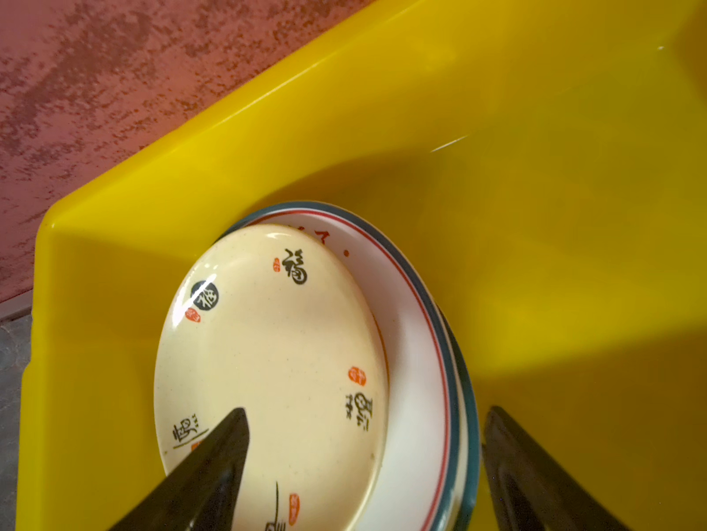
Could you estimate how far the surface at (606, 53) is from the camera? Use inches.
Estimated at 5.7 in.
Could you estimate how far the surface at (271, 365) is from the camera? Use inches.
Estimated at 6.2 in.
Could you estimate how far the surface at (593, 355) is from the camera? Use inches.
Estimated at 5.7 in.
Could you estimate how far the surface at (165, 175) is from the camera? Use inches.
Estimated at 6.0 in.
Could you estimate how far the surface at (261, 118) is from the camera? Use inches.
Estimated at 5.3 in.
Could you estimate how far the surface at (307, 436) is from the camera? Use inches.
Estimated at 5.4 in.
